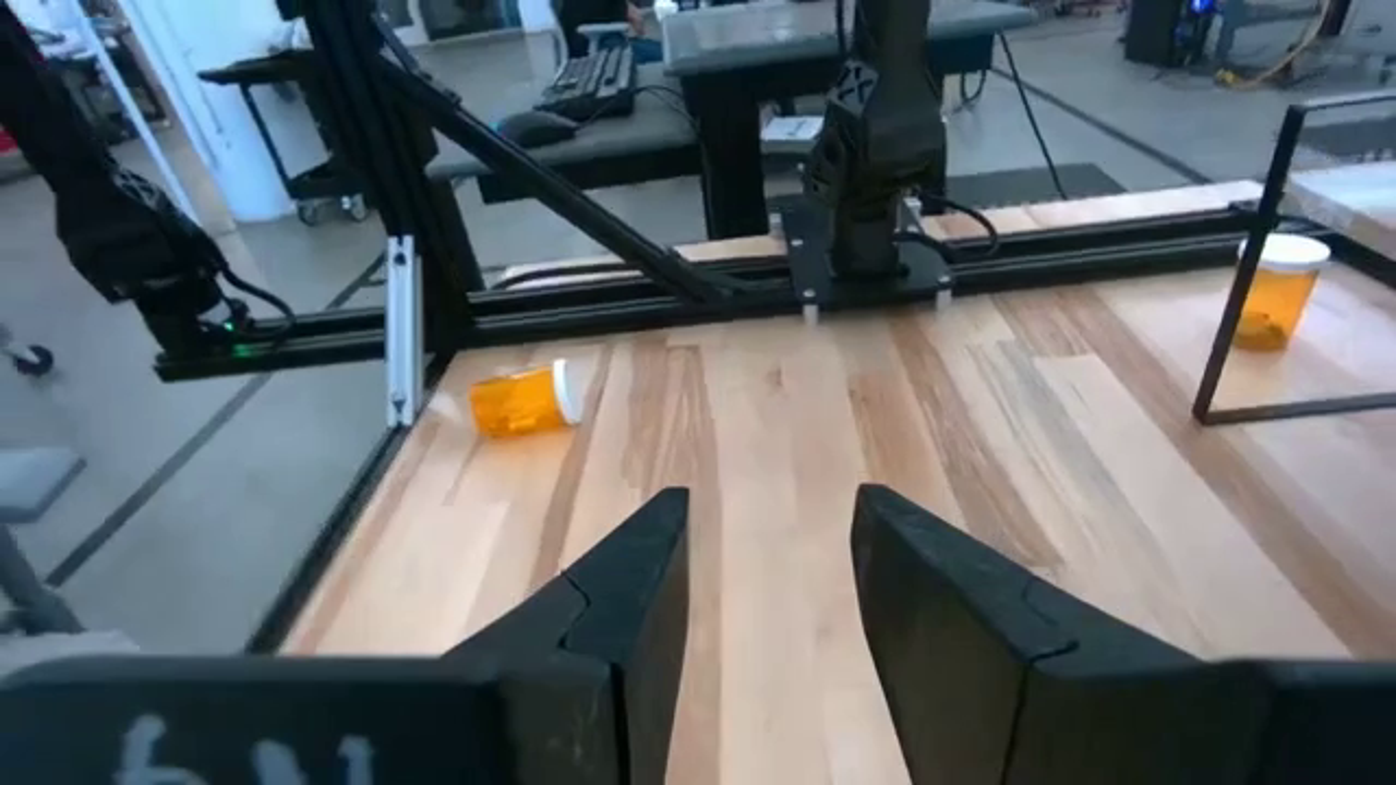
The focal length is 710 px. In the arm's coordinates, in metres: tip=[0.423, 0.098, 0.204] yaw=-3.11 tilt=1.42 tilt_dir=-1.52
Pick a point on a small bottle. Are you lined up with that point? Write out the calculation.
Small bottle: at (526, 402)
Going straight down, the gripper lands: below the image
Offset right in the image: about -0.158 m
Offset up in the image: about 0.337 m
Image right, in the arm's axes = (cos(yaw), sin(yaw)) = (cos(-3.11), sin(-3.11)) = (-1.000, -0.032)
Image up, in the arm's axes = (-sin(yaw), cos(yaw)) = (0.032, -1.000)
Move = offset right * image right + offset up * image up = -0.158 * (-1.000, -0.032) + 0.337 * (0.032, -1.000) = (0.169, -0.332) m
New position = tip + move = (0.423, 0.098) + (0.169, -0.332) = (0.592, -0.234) m
Distance to move = sqrt(0.169^2 + (-0.332)^2) = 0.373 m
Lined up (within 0.02 m)? 0.373 >= 0.02, so no
